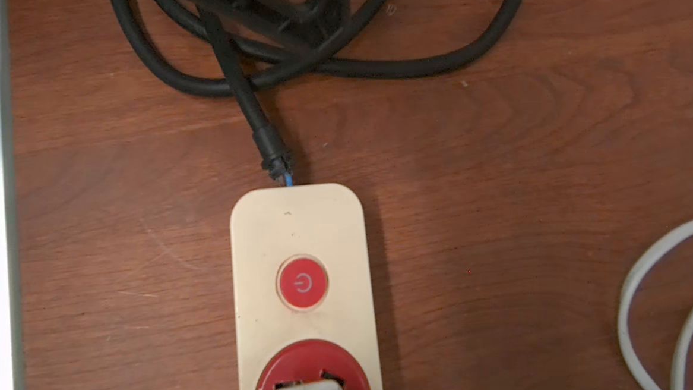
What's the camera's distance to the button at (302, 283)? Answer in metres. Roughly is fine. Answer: ~0.13 m
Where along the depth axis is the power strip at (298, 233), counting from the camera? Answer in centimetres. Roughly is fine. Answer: ~13 cm
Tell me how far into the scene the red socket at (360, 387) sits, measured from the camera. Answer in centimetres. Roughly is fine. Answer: ~12 cm
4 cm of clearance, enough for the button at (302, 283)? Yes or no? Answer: yes
